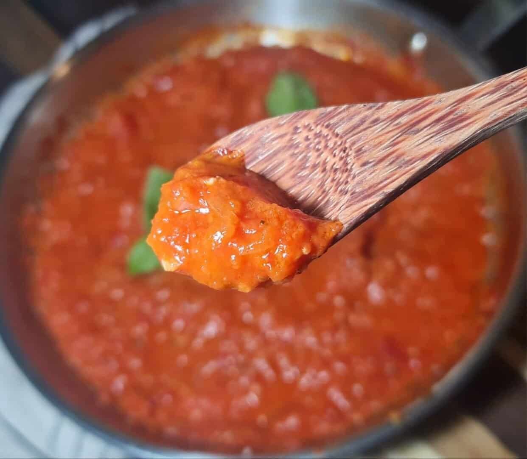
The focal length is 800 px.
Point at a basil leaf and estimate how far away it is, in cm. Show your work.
Pixel: (153, 192)
Edges: (145, 230), (159, 167)
Span in pixels = √((159 − 145)² + (230 − 167)²) = 65 px
Real span ≈ 3.2 cm
Distance = focal length × real span / span in pixels = 800 × 3.2 / 65 = 39.4 cm
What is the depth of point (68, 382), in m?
0.400
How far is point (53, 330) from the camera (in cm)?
41.8
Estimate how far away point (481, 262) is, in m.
0.407
